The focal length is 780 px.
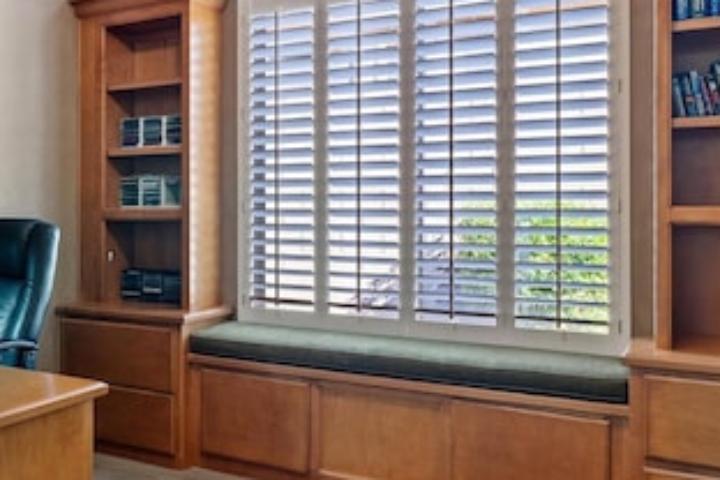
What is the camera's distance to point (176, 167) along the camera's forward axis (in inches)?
172

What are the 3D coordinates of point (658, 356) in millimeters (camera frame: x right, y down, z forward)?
(1040, 405, 3073)

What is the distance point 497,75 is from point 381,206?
0.80m

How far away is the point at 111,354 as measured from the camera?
403 centimetres

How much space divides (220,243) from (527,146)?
1.73 meters

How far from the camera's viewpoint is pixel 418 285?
3802mm

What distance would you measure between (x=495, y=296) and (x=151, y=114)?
2.20 metres

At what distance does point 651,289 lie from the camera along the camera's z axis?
3.54 metres

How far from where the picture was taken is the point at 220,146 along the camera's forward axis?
4.28 m

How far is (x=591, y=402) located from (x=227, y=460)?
1.72 metres

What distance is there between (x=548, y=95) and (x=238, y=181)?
1648mm

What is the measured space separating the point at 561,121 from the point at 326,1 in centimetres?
131

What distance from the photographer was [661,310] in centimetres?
319

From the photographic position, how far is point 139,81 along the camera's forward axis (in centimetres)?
426

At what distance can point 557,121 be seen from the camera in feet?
11.5

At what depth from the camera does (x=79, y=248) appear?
4.34m

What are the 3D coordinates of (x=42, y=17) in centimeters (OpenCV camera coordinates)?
(-176, -124, 403)

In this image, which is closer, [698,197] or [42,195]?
[698,197]

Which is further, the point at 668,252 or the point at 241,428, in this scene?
the point at 241,428

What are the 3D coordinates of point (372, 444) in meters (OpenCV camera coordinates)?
(0.03, 0.89, 3.57)
